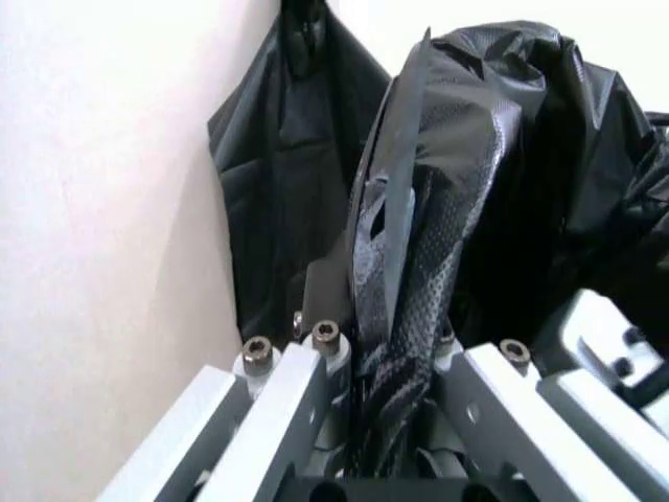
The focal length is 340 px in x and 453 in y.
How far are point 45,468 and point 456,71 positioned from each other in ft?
1.525

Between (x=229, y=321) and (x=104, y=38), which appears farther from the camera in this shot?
(x=229, y=321)

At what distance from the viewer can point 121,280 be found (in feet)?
1.172

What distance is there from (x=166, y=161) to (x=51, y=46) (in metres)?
0.116

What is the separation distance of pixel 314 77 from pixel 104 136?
0.752ft

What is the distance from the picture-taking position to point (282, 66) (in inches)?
14.98

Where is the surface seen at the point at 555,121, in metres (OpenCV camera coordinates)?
(0.106, -0.048, 0.160)

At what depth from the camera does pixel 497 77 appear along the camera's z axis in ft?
0.444

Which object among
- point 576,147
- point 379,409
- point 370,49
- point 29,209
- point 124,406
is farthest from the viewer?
point 370,49

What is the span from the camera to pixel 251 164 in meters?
0.351

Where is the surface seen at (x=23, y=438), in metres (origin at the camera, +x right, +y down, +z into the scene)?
(-0.309, 0.136, 0.337)

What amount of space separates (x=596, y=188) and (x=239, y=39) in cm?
35.0

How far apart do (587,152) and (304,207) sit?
31.2 cm

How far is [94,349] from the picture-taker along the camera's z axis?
0.355 metres

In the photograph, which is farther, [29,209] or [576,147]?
[29,209]

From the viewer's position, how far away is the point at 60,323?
13.24 inches

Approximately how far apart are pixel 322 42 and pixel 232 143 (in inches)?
6.08

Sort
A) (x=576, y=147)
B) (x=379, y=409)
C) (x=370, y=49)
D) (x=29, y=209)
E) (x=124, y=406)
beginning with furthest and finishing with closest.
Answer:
(x=370, y=49)
(x=124, y=406)
(x=29, y=209)
(x=576, y=147)
(x=379, y=409)

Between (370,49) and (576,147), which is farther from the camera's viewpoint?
(370,49)

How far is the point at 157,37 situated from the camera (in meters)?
0.337

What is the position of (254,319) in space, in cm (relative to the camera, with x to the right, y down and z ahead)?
(-8.6, 5.2, 37.3)

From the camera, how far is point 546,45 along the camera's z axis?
151mm

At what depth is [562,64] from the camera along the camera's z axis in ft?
0.511
